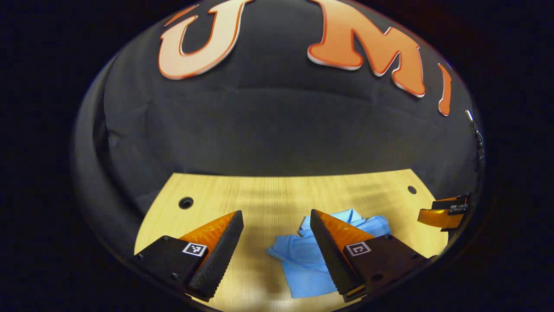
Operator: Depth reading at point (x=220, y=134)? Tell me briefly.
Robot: Maybe 0.332 m.
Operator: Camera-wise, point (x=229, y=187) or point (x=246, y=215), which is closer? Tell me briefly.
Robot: Point (x=246, y=215), I think.
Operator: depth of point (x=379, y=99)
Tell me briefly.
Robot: 0.264 m.
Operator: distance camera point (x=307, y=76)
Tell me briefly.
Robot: 0.242 m, roughly.
